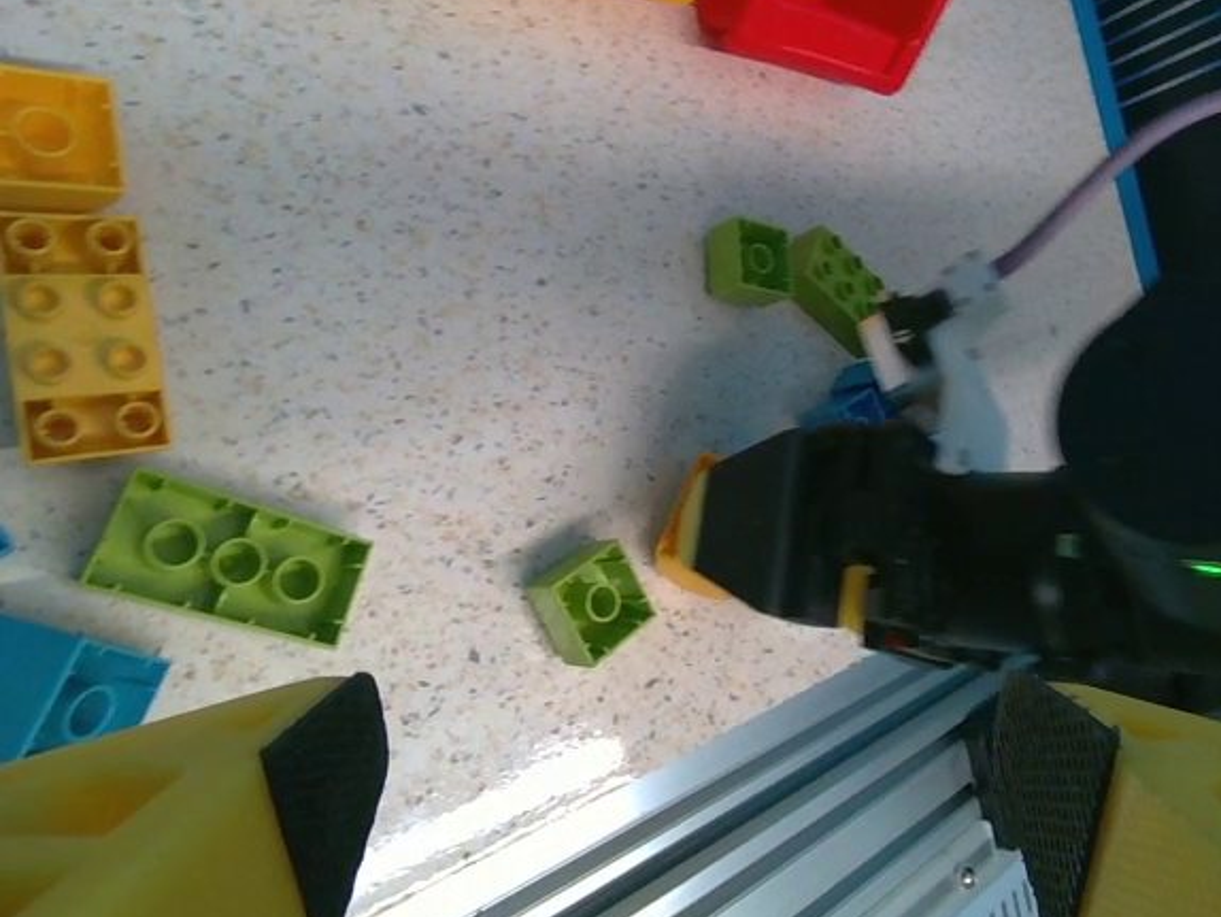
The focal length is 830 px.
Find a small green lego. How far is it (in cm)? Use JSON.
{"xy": [592, 601], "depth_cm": 28.9}
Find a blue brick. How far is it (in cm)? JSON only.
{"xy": [64, 686], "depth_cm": 19.3}
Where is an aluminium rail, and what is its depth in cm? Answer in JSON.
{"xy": [851, 803], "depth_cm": 37.1}
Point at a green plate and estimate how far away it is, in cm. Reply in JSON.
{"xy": [224, 558], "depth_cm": 22.0}
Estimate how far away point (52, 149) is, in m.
0.211
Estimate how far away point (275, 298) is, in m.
0.255
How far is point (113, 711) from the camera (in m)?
0.201
